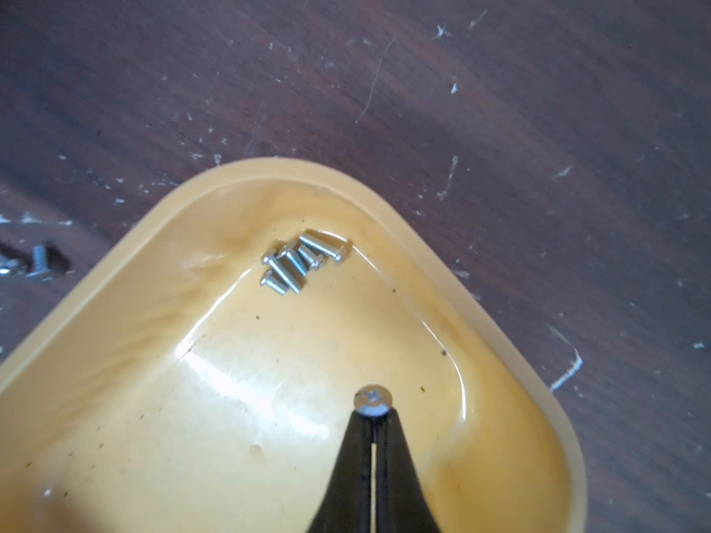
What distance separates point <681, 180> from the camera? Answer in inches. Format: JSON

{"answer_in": 5.7}

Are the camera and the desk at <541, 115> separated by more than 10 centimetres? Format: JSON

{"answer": true}

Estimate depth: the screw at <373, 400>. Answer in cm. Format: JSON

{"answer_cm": 9.3}

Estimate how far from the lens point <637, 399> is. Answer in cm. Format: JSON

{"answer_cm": 15.4}

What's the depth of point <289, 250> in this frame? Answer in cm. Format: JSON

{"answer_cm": 14.4}

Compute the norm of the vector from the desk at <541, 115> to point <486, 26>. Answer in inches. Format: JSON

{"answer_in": 1.9}

